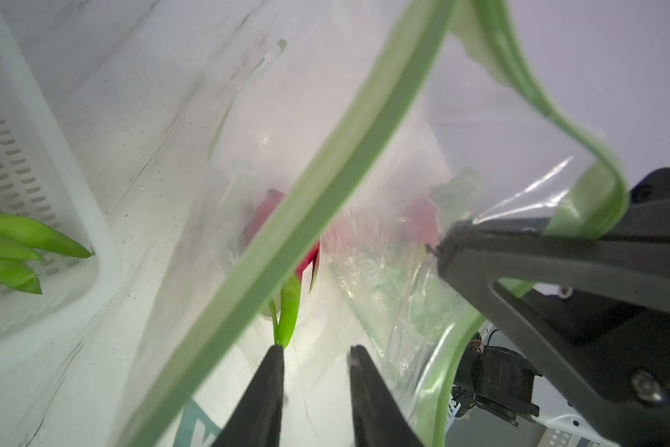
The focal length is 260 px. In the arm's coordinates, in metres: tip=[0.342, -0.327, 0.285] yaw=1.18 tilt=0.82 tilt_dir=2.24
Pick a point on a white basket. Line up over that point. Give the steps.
White basket: at (23, 177)
Where the gripper would land: (223, 301)
Error right in the picture ≈ -0.195 m
Error up in the picture ≈ 0.116 m
Picture right, in the arm's axes = (cos(yaw), sin(yaw)) = (cos(1.18), sin(1.18)) = (0.381, 0.925)
Picture up, in the arm's axes = (-sin(yaw), cos(yaw)) = (-0.925, 0.381)
Move = error right × picture right + error up × picture up = -0.195 × (0.381, 0.925) + 0.116 × (-0.925, 0.381) = (-0.182, -0.136) m
New position = tip + move = (0.342, -0.327) + (-0.182, -0.136) = (0.160, -0.463) m
Length of the move = √((-0.182)² + (-0.136)²) = 0.227 m
Lined up to begin with (within 0.02 m)? 0.227 ≥ 0.02, so no
